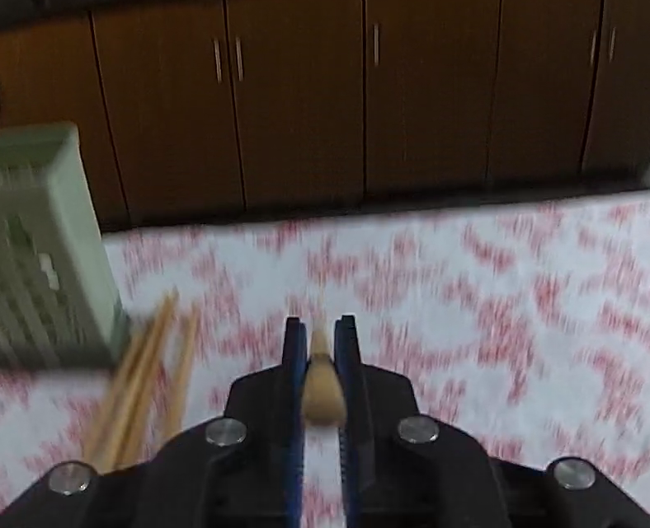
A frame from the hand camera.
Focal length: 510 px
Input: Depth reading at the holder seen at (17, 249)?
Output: about 9.4 in
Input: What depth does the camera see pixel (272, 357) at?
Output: about 12.5 in
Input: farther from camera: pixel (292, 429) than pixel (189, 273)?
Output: no
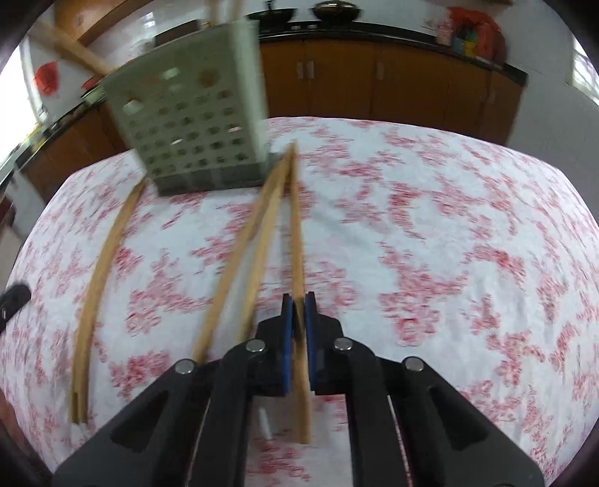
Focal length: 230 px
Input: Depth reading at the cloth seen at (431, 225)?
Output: about 6.3 in
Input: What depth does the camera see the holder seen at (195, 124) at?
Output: about 5.9 in
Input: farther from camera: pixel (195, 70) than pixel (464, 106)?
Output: no
